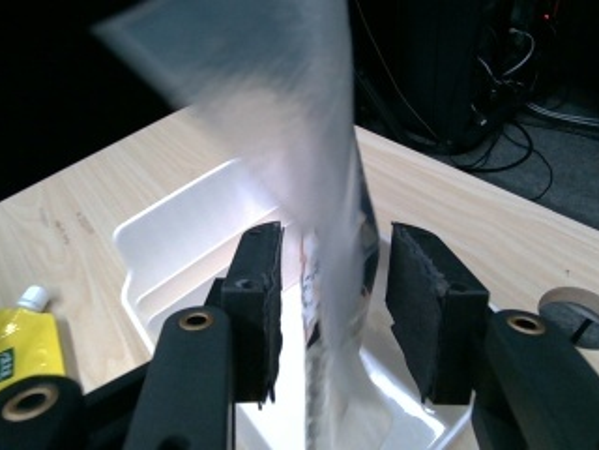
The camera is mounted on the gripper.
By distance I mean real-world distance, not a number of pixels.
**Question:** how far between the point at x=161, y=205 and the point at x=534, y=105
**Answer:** 1660 millimetres

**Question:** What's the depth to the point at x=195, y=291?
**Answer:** 271 millimetres

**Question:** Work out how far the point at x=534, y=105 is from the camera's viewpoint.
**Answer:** 1550 millimetres

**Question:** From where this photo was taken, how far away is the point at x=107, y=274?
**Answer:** 386 millimetres

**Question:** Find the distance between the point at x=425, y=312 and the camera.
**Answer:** 79 millimetres

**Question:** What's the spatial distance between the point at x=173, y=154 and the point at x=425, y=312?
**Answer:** 492 millimetres

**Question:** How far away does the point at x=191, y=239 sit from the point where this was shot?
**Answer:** 321 millimetres

